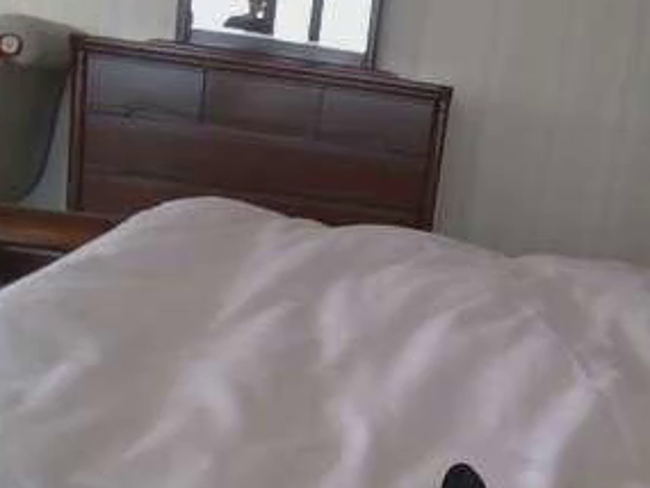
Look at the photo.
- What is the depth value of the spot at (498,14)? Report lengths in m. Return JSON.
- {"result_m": 3.289}
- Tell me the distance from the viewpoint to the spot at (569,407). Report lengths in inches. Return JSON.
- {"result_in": 24.6}
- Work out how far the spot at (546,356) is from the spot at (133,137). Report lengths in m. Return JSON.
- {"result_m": 2.318}
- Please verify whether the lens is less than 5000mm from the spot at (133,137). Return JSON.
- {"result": true}
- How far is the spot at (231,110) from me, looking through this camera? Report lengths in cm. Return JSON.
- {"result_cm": 286.9}
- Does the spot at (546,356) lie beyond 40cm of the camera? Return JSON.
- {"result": true}
